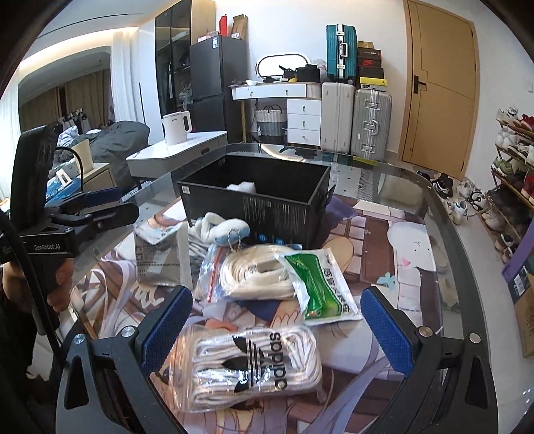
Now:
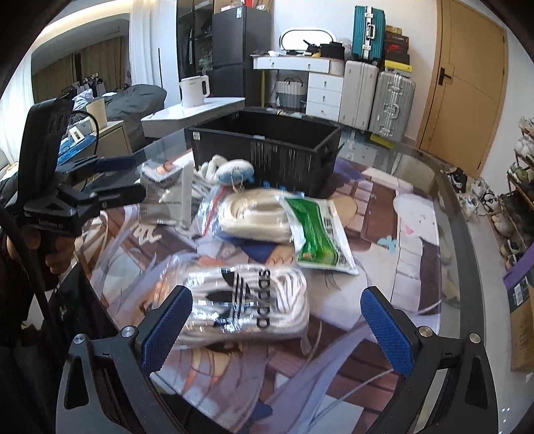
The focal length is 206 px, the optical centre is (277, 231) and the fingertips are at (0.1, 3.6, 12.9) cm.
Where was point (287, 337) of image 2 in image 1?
[304, 392]
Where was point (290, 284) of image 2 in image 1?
[301, 344]
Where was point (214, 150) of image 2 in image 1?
[206, 204]
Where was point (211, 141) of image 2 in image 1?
[201, 194]
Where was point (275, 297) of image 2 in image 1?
[288, 358]
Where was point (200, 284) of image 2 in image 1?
[214, 351]
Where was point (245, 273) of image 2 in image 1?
[256, 338]
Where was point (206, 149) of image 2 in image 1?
[197, 204]
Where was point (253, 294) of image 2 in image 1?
[267, 357]
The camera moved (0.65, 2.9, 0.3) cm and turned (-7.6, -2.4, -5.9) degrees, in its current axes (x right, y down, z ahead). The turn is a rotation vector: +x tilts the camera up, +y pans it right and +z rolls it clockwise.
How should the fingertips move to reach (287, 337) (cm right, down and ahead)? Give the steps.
Same point in image 1: (304, 392)
Lens distortion: too large to triangulate
Estimated depth ≈ 12.3 cm
Right of the camera ≈ 0.7 cm
Down from the camera ≈ 7.0 cm
From the fingertips = (right, down, depth) - fingertips = (0.7, 7.0, 12.3) - (0.1, 3.6, 12.9) = (0.6, 3.4, -0.6) cm
Is that point where the fingertips would close? no
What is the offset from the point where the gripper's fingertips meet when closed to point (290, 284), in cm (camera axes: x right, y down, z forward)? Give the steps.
Same point in image 1: (301, 344)
Lens distortion: too large to triangulate
Estimated depth ≈ 14.0 cm
Right of the camera ≈ 1.0 cm
Down from the camera ≈ 3.7 cm
From the fingertips = (right, down, depth) - fingertips = (1.0, 3.7, 14.0) - (0.1, 3.6, 12.9) = (0.9, 0.1, 1.1) cm
Is that point where the fingertips would close? maybe
